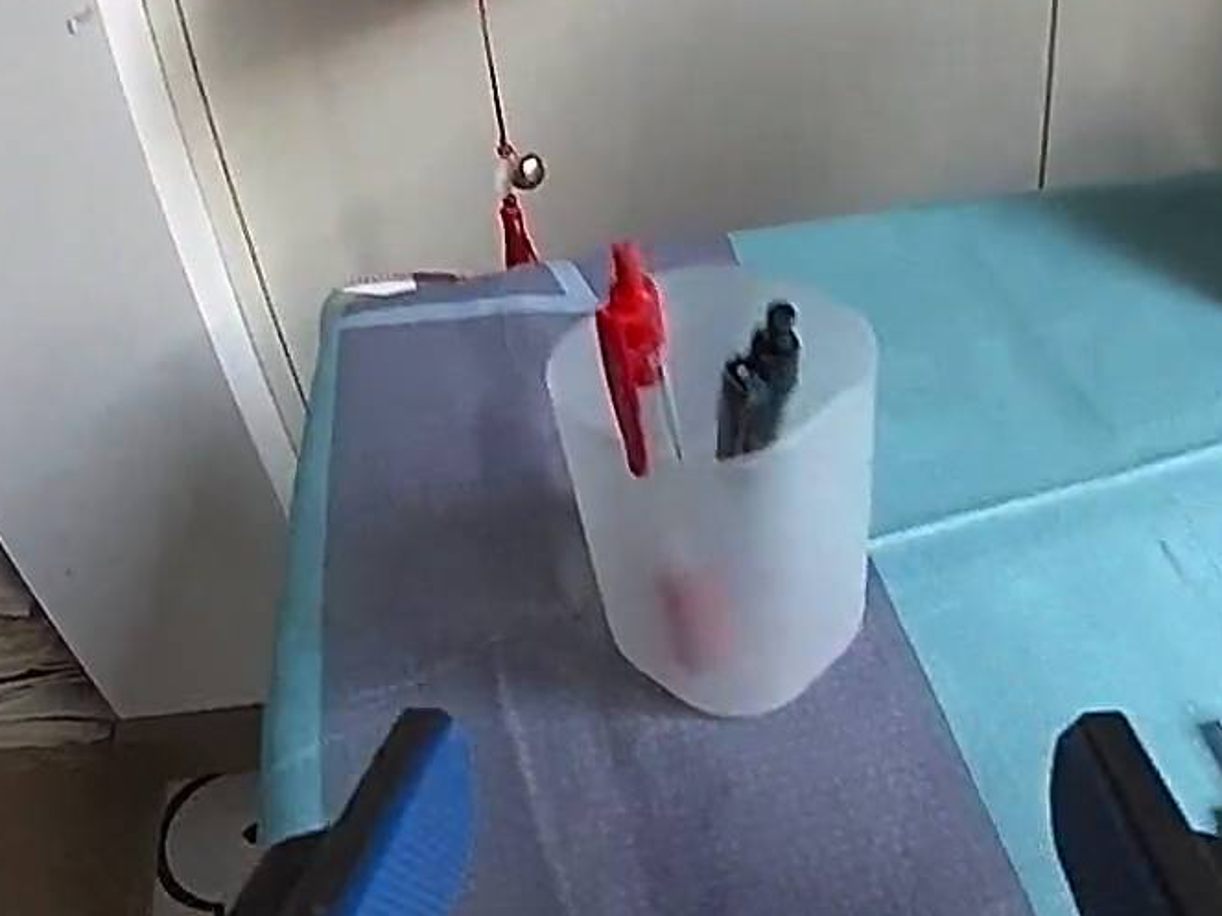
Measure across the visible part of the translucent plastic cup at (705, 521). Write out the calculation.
True size ≈ 11.5 cm
Opposite edges: (698, 709), (716, 265)
Size in the image = √((716 - 698)² + (709 - 265)²) = 444 px
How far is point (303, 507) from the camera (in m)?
0.362
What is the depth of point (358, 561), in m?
0.340
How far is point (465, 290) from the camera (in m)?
0.456
